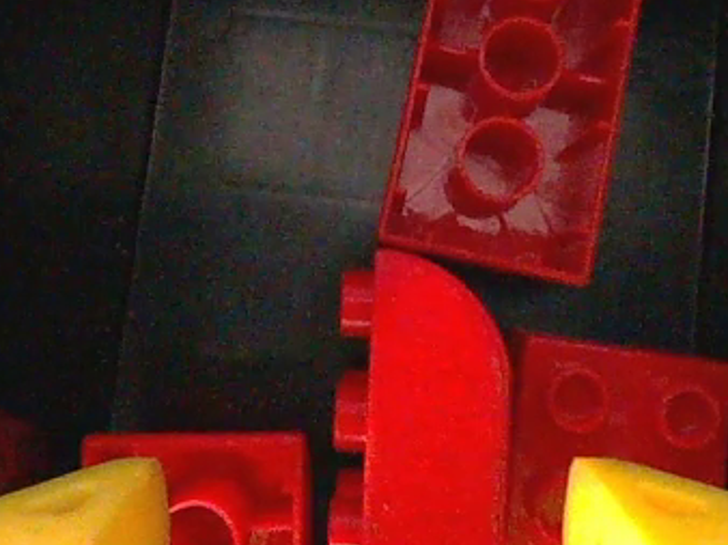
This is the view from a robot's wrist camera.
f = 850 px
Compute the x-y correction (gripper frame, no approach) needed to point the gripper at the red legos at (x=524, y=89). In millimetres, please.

25 mm to the right, 28 mm up

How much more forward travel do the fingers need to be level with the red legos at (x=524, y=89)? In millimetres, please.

57 mm

